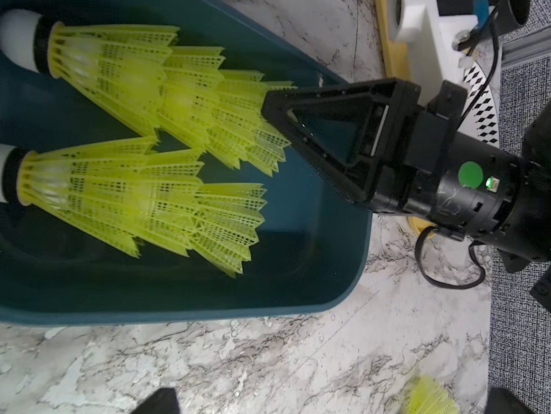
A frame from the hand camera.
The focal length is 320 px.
What's the range from the camera to pixel <528, 208>? Measure in millimetres.
Answer: 159
Please tell me the depth of pixel <67, 356> as seen from the camera. Measure in millimetres.
Answer: 205
what is distance between pixel <507, 406> and pixel <528, 208>
Measure in millimetres.
Answer: 129
Tell me the distance between the camera and pixel <207, 133>. Measure in millimetres.
Answer: 198
How much is the distance from pixel <491, 113> to pixel <67, 356>? Measure in millimetres.
Answer: 542
